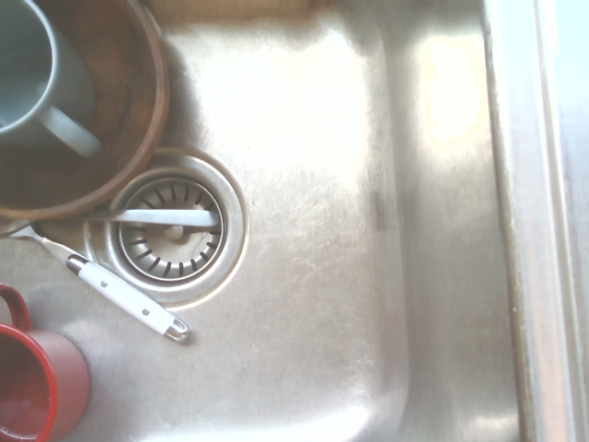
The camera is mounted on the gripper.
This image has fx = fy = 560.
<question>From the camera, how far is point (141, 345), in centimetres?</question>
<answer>About 40.1 centimetres.</answer>
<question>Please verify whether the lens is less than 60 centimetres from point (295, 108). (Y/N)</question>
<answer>Y</answer>
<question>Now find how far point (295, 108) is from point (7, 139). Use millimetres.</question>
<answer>Close to 190 millimetres.</answer>
